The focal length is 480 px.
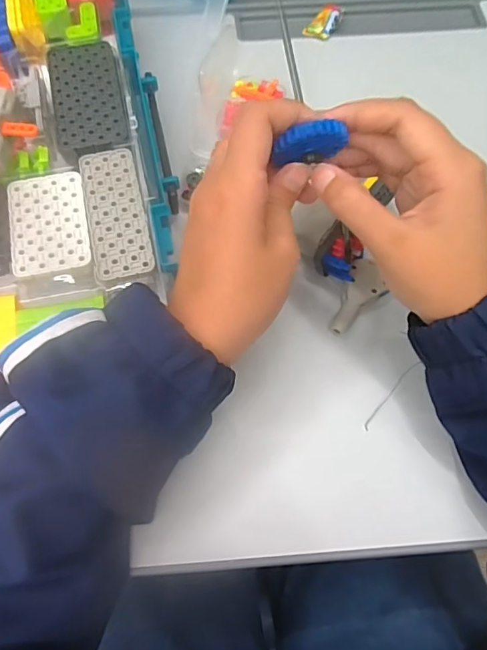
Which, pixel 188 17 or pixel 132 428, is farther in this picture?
pixel 188 17

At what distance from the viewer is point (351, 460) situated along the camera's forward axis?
1.024ft

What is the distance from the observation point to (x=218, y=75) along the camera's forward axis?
425mm

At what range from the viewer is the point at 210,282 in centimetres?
23.5

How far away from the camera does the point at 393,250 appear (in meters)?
0.245

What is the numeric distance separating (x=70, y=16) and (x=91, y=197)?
188mm

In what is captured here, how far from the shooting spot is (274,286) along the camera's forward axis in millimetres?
243

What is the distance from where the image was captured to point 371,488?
0.308 meters

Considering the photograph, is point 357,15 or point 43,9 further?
point 357,15

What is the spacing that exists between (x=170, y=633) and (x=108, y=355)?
0.289m

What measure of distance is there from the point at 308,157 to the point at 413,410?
176 millimetres

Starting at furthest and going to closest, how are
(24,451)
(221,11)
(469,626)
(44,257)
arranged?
(221,11), (469,626), (44,257), (24,451)

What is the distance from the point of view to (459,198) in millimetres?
235

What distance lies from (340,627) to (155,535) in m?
0.230

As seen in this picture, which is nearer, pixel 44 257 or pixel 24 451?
pixel 24 451

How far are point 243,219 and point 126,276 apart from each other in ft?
0.353

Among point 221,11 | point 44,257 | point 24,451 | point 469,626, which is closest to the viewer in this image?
point 24,451

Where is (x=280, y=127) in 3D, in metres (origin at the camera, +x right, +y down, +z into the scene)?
(0.018, -0.096, 0.239)

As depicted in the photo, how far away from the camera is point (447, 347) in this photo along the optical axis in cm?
25.9

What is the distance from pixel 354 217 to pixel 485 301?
77mm

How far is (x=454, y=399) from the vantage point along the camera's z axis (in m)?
0.269

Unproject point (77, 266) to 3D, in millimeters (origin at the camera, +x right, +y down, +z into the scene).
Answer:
(-108, -37, 307)

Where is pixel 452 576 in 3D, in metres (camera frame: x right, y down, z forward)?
(0.176, 0.214, 0.409)
